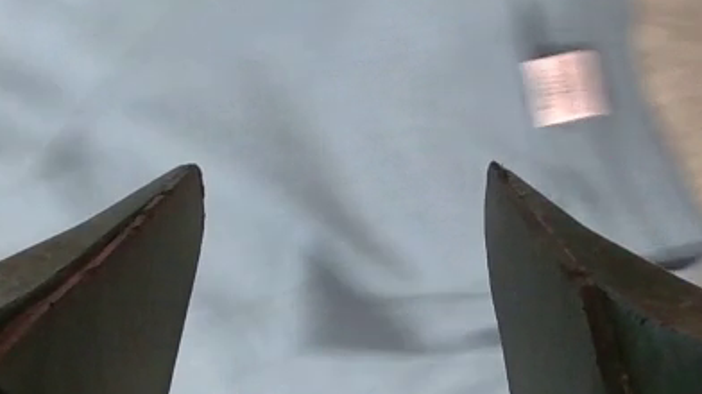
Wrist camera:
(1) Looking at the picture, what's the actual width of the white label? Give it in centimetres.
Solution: 2.9 centimetres
